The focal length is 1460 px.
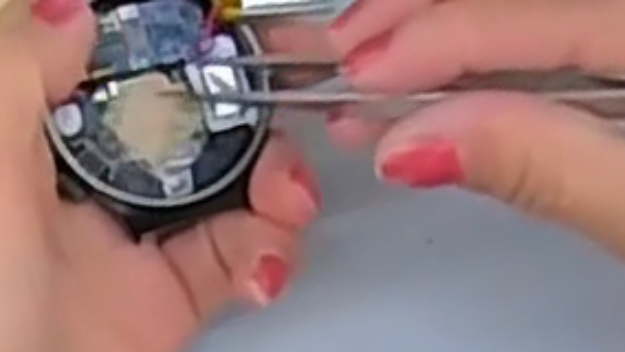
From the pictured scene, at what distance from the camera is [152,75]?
28.5cm

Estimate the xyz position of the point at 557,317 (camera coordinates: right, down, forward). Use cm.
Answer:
(5.2, 3.0, 31.1)

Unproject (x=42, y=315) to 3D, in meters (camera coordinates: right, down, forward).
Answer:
(-0.044, 0.023, 0.234)

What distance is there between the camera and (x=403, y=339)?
1.035 ft

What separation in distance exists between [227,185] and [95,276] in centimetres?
3.1

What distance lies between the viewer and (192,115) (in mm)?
285

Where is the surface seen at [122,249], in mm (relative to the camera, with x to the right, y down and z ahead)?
(-36, 14, 277)

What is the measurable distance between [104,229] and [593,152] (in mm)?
95

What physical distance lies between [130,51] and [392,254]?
76 millimetres

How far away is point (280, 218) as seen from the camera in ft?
0.895

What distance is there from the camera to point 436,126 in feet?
0.770

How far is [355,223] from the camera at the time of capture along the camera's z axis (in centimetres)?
31.6

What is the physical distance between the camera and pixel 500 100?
0.773 ft

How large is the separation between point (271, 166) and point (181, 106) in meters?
0.024

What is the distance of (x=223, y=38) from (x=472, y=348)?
0.287ft

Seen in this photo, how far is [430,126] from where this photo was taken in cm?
23.5

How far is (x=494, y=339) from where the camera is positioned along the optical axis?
1.030 feet
